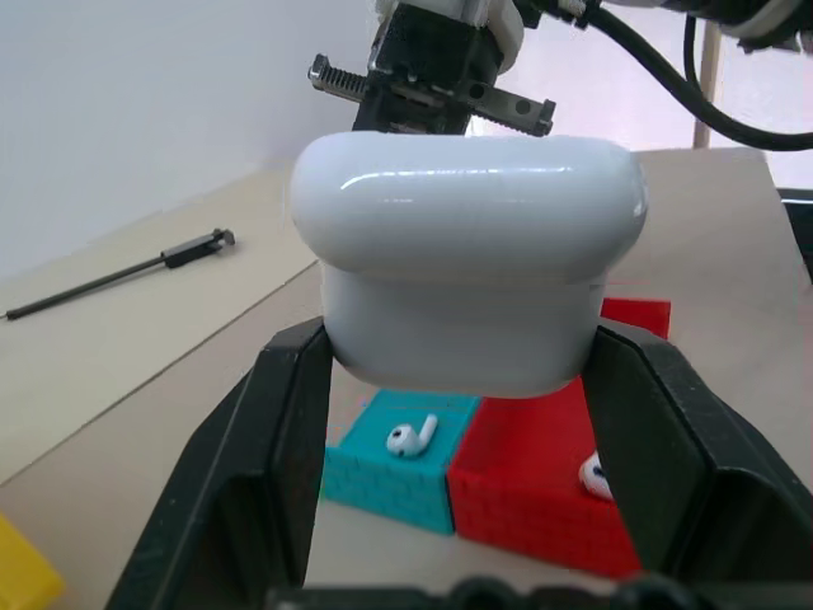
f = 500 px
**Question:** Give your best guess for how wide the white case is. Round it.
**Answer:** 4 cm

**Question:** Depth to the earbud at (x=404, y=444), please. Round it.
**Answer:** 22 cm

